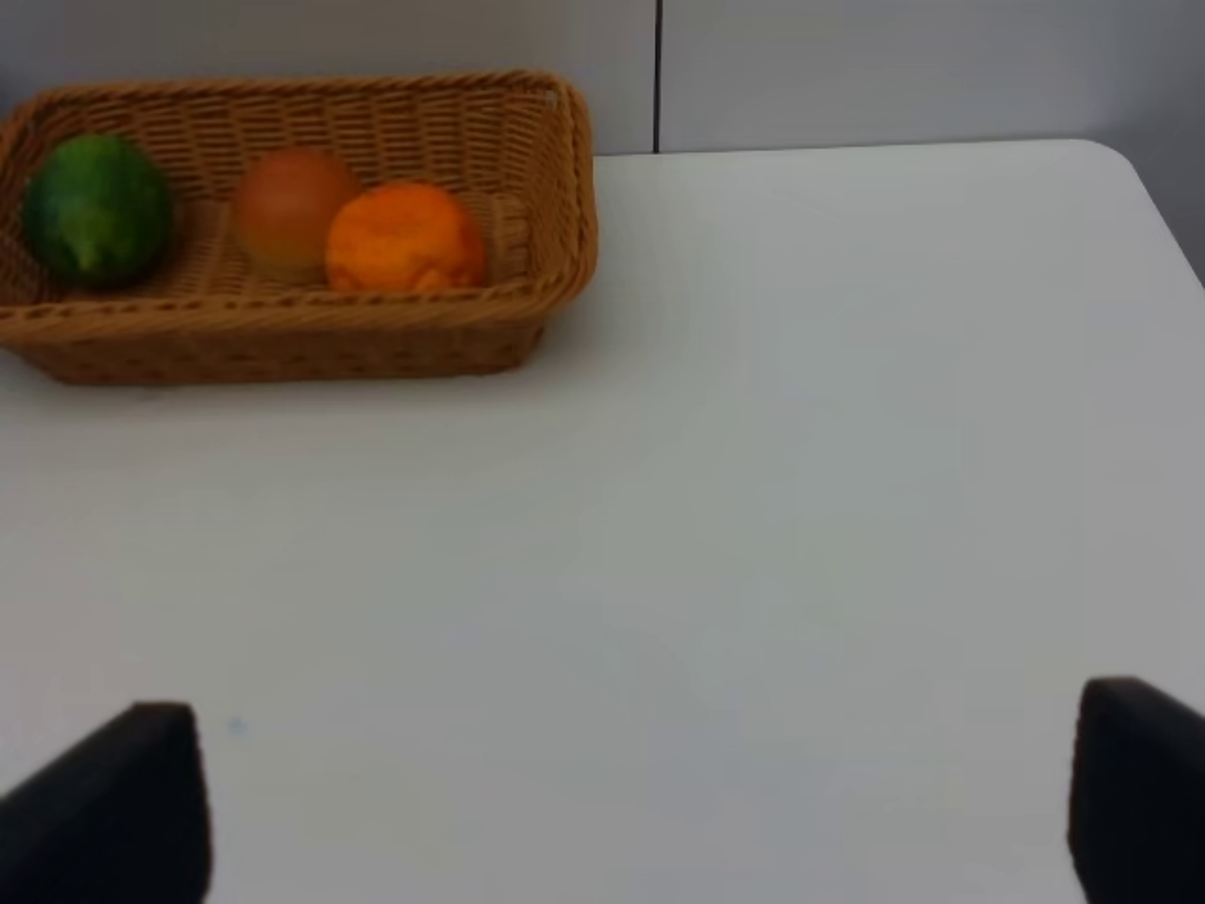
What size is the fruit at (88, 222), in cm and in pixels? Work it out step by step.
Real size ≈ 7.0 cm
Edge pixels: (45, 266), (149, 162)
Apparent size = √((149 - 45)² + (266 - 162)²) = 147 px
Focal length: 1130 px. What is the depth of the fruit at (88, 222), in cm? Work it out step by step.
Depth = focal length × real size / apparent size = 1130 × 7.0 / 147 = 53.8 cm
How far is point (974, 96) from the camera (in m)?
0.651
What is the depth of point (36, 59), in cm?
61.3
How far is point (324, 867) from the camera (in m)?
0.384
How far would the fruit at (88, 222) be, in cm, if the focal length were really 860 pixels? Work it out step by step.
Depth = focal length × real size / apparent size = 860 × 7.0 / 147 = 41.0 cm
